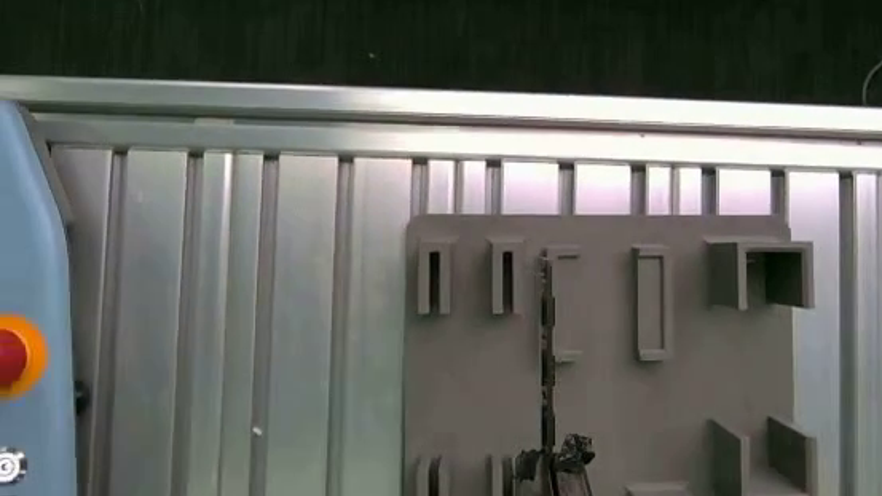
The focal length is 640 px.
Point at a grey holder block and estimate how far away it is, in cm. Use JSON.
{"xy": [759, 265], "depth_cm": 33.8}
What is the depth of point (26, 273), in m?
0.287
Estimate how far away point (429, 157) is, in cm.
34.0
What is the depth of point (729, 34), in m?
1.159
